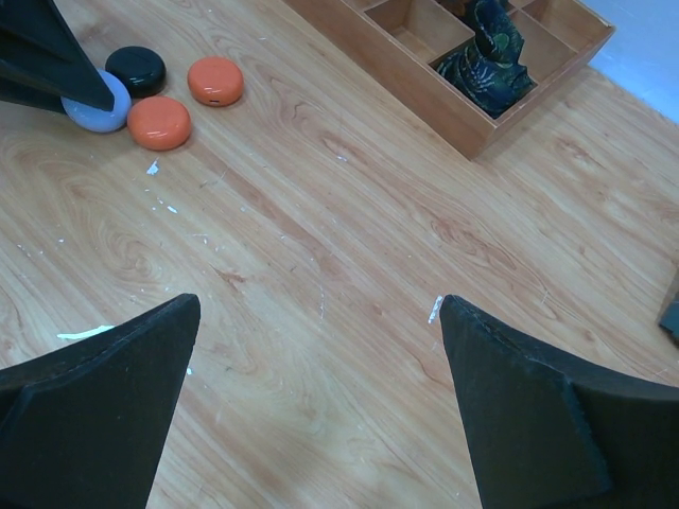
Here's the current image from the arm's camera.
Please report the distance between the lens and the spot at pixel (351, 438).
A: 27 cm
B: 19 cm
A: 27 cm
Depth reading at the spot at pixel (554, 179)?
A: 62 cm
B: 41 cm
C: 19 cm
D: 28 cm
B: 41 cm
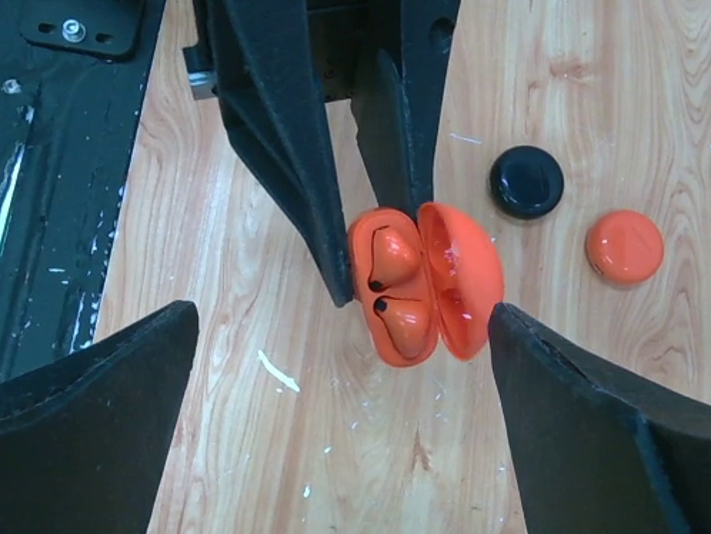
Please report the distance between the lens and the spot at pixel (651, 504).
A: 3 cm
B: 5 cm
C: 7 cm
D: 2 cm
C: 7 cm
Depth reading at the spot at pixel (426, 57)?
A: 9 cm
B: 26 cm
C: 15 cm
C: 15 cm
